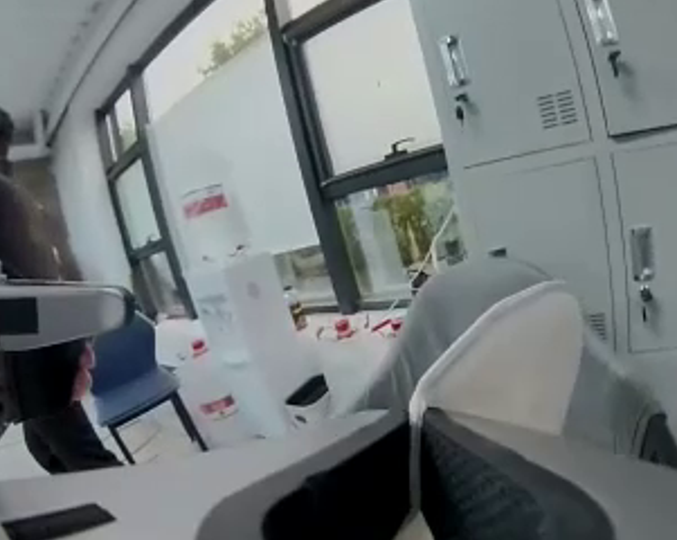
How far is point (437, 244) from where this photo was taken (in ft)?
5.334

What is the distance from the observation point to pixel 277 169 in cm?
197.0

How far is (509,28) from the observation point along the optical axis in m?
0.502

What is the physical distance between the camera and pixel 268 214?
212.4 centimetres

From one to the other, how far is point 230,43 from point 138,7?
84.8 centimetres

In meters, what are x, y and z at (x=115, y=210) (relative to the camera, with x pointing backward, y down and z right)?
(-3.345, -0.566, -2.331)

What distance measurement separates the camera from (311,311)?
7.019 ft

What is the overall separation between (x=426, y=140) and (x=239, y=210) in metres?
0.900

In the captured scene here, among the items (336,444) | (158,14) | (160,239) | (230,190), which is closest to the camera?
(336,444)

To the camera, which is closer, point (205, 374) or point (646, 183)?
point (646, 183)

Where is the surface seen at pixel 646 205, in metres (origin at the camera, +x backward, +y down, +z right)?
(-0.461, -0.111, 0.563)

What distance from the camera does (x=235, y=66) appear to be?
195.2 centimetres

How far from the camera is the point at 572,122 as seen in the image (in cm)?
49.7

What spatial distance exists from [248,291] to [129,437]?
4.923ft

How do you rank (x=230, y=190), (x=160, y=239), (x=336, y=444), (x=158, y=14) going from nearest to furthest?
(x=336, y=444) < (x=230, y=190) < (x=158, y=14) < (x=160, y=239)

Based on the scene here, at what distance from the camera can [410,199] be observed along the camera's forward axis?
161.6cm

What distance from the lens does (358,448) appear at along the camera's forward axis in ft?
0.291

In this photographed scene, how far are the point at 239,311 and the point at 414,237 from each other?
0.902 m

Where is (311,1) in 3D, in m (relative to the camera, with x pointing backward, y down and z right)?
(-1.557, -1.442, -0.210)

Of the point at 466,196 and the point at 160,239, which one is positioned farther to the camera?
the point at 160,239

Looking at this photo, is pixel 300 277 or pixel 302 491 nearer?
pixel 302 491

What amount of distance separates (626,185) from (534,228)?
0.201 m

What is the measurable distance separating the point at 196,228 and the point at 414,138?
3.456ft
